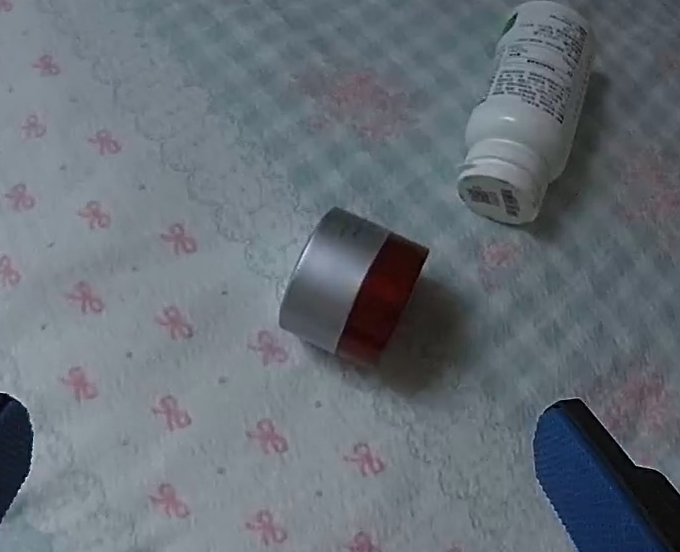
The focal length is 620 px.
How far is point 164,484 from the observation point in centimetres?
23.5

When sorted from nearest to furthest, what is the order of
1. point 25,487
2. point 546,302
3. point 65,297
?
1. point 25,487
2. point 65,297
3. point 546,302

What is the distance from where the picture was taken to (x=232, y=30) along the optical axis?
296mm

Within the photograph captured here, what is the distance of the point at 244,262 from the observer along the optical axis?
0.264 metres

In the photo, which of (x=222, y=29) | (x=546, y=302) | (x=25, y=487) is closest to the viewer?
(x=25, y=487)

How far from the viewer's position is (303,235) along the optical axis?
0.271 metres

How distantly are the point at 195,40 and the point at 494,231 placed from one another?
17.6 centimetres

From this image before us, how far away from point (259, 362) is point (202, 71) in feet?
0.476

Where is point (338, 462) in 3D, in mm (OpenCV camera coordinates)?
(0, 77, 247)

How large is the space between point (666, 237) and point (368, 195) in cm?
15.8

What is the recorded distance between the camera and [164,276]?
0.848 ft

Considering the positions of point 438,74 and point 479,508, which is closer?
point 479,508

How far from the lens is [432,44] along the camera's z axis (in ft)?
1.001

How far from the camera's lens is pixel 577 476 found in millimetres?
99

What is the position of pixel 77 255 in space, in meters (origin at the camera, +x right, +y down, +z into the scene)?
(-0.116, -0.008, 0.256)

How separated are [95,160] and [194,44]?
79mm

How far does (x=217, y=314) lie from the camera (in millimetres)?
257

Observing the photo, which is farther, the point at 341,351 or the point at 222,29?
the point at 222,29

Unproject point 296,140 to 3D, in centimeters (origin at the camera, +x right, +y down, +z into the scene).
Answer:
(-2.0, -6.3, 28.2)

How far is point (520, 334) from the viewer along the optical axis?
0.267 meters

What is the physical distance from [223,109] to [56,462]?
179 millimetres

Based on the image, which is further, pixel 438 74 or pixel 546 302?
pixel 438 74

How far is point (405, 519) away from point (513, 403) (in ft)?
0.223
